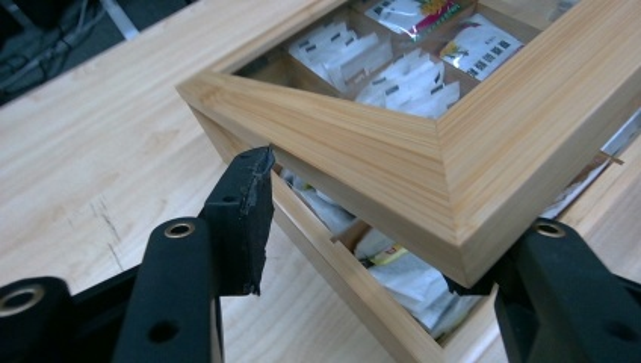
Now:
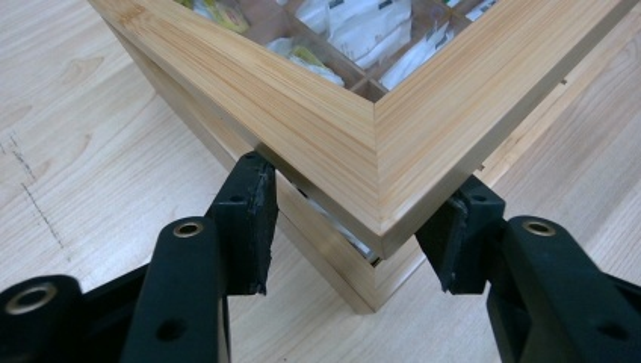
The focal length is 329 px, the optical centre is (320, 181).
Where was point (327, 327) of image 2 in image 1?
out of view
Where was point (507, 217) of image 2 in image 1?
hidden
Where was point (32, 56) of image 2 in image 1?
[121, 130]
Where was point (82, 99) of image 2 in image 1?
[160, 167]
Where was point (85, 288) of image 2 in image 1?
hidden
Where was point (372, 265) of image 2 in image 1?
[440, 346]
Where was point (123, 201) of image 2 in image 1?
hidden
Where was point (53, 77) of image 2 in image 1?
[137, 148]
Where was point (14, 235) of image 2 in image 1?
hidden
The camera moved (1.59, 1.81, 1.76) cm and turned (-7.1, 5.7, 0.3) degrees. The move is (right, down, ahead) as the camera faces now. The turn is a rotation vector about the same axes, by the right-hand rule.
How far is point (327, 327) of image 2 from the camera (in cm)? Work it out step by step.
Match in image 1: out of view, so can't triangulate
Estimated depth ≈ 19.2 cm
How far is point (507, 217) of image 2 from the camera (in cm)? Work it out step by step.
Match in image 1: hidden, so can't triangulate
Estimated depth ≈ 21.5 cm
